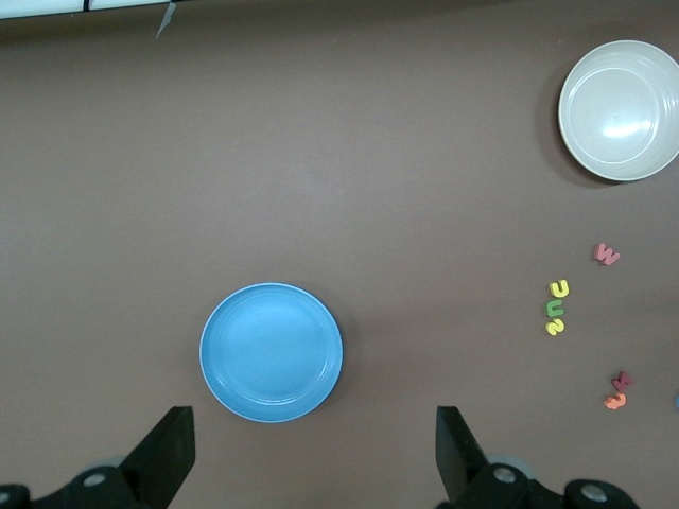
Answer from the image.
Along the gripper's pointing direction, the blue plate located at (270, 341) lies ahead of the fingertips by 0.419 meters.
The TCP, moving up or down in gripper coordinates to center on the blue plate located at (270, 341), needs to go 0.094 meters down.
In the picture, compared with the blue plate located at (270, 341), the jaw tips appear lower.
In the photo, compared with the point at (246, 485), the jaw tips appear higher.
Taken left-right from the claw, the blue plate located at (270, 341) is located 0.095 meters to the left.
